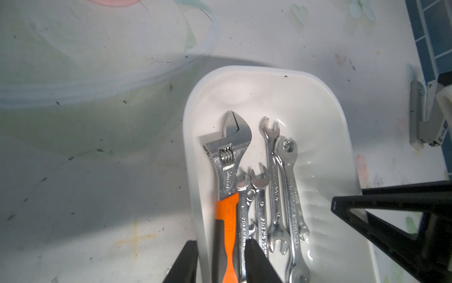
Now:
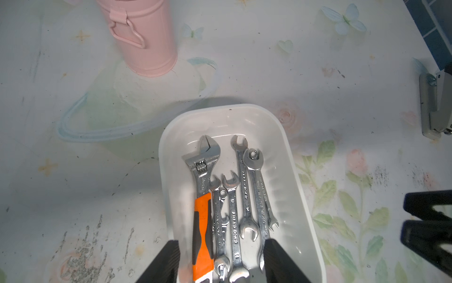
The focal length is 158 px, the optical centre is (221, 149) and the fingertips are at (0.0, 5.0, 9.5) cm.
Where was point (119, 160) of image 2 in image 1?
[27, 151]
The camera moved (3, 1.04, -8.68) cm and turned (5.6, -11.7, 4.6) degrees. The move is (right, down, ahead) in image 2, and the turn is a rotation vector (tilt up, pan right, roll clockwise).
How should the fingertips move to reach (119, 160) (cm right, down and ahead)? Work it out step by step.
In image 1: (27, 151)
Lens distortion: small
Without the rotation = (27, 151) rotated by (-5.6, 11.7, -4.6) degrees = (92, 176)
Parallax in x = 92 - 119 = -27 px
Pixels from centre = 92 - 221 = -129 px
Depth = (focal length * move right - pixels from centre * move ahead) / parallax = (158 * 3 - (-129) * (-8.68)) / (-27) = (474 - 1119.72) / (-27) = -645.72 / (-27) = 23.9 cm
Right of the camera ~ -15.5 cm
Down from the camera ~ 1.5 cm
From the fingertips = (right, down, depth) - fingertips = (-15.5, 1.5, 23.9) - (0.0, 5.0, 9.5) = (-15.5, -3.5, 14.4) cm
Would the fingertips close on that exact spot? no
